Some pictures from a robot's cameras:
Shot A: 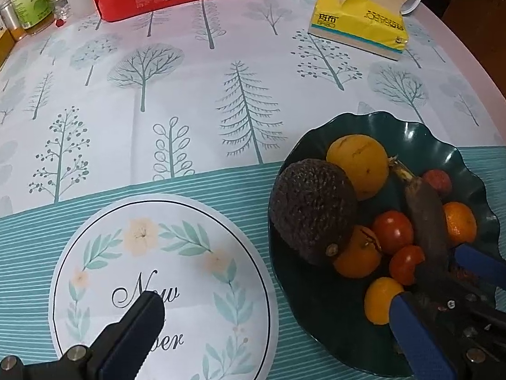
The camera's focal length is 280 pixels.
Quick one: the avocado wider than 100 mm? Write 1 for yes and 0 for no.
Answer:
0
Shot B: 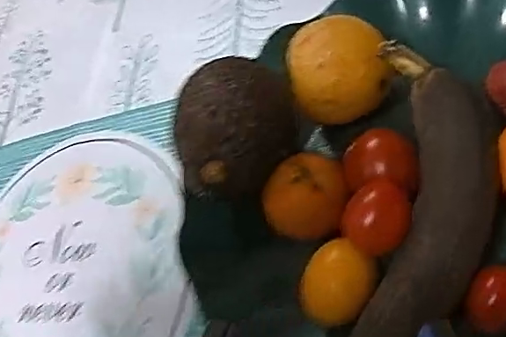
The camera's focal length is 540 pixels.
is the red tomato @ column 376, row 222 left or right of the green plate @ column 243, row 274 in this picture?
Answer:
right
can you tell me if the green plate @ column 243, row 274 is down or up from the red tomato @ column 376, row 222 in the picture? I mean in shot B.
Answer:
down
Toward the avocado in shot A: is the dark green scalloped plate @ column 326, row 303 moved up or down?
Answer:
up
